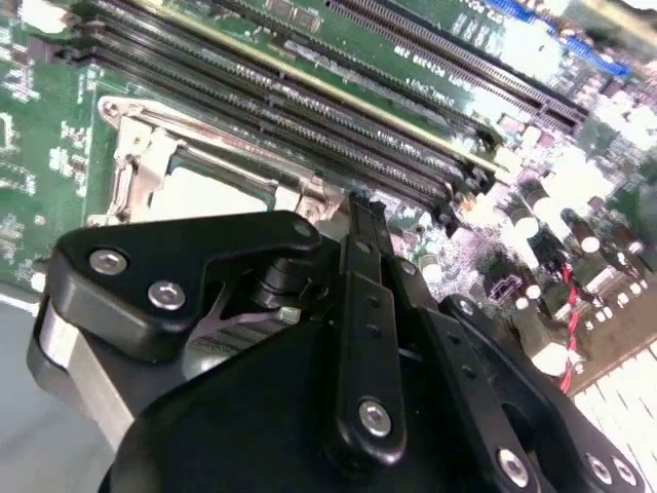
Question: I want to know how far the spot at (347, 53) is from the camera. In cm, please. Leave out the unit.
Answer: 13.0

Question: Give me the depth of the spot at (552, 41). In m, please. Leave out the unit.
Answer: 0.124

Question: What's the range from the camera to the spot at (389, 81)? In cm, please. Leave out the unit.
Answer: 13.3

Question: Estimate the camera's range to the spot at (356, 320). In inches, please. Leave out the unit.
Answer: 3.3

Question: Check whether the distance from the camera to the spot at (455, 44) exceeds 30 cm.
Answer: no

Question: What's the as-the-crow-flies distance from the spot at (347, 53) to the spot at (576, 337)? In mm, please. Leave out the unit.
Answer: 146

